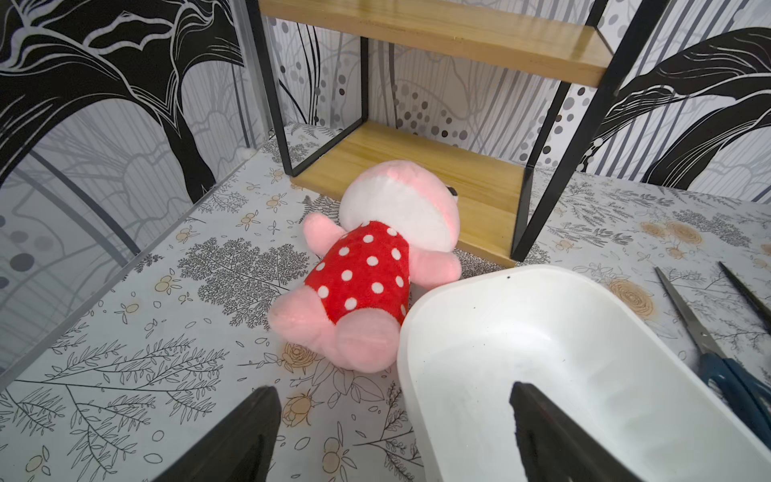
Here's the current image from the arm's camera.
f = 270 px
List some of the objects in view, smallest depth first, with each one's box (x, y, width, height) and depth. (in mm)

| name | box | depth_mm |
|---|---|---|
| pink plush toy | [268, 160, 193, 213] | 211 |
| white plastic container | [398, 266, 373, 216] | 219 |
| wooden shelf | [293, 121, 231, 146] | 361 |

